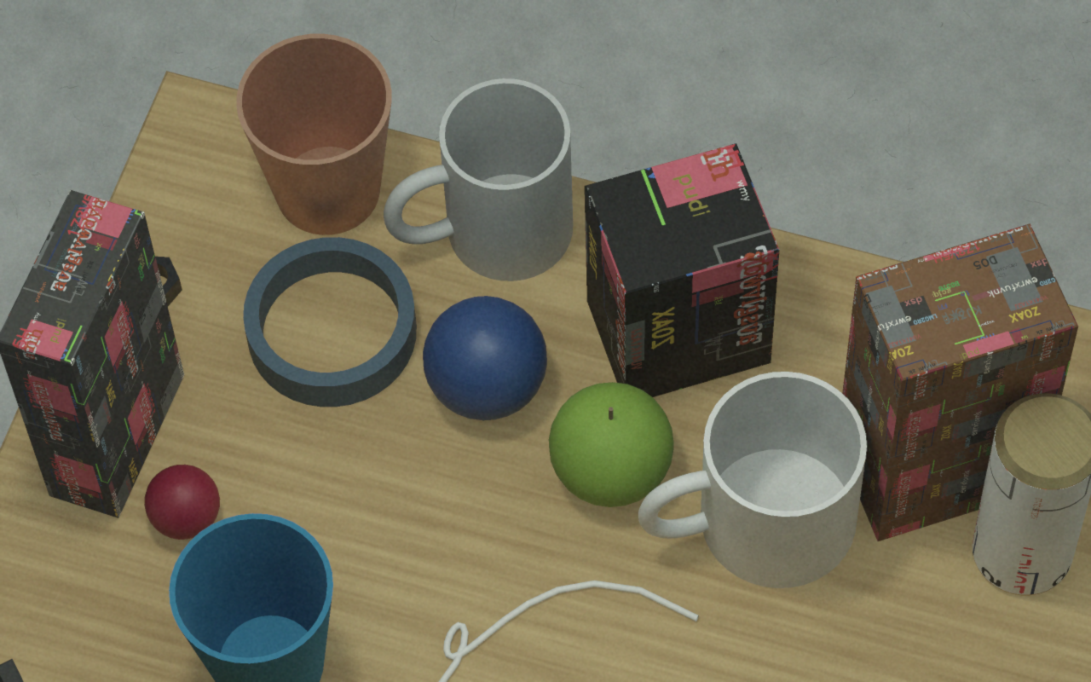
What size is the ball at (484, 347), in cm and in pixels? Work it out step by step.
Actual span ≈ 6.6 cm
Edge pixels: (484, 296), (484, 419)
Span in pixels = 419 − 296 = 123 px
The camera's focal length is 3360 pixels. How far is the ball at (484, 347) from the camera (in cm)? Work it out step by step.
Distance = focal length × actual span ÷ span in pixels = 3360 × 6.6 ÷ 123 = 180.3 cm
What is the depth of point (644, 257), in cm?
172.1
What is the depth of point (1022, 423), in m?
1.659
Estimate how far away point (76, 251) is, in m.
1.671
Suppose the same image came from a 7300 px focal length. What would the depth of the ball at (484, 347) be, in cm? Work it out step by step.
Distance = focal length × actual span ÷ span in pixels = 7300 × 6.6 ÷ 123 = 391.7 cm
